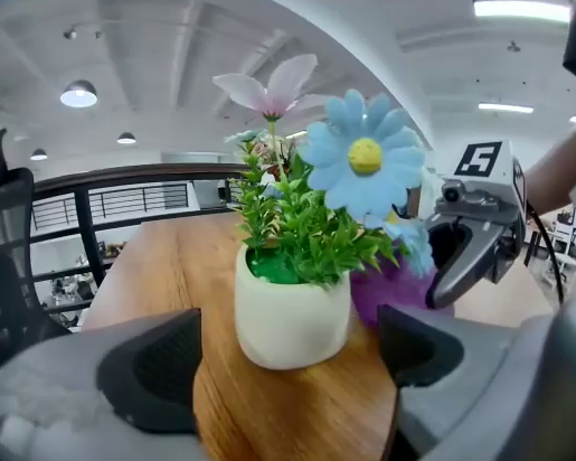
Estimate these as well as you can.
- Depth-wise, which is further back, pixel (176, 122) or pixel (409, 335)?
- Pixel (176, 122) is the farther one.
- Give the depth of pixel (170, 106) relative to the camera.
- Somewhere near 157.1in.
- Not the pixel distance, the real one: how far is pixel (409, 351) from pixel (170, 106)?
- Somewhere around 267.8in.
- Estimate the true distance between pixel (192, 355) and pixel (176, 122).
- Approximately 260.7in.
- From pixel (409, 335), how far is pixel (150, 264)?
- It's about 14.6in.
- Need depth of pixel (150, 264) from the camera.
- The camera is 10.3in from pixel (150, 264).
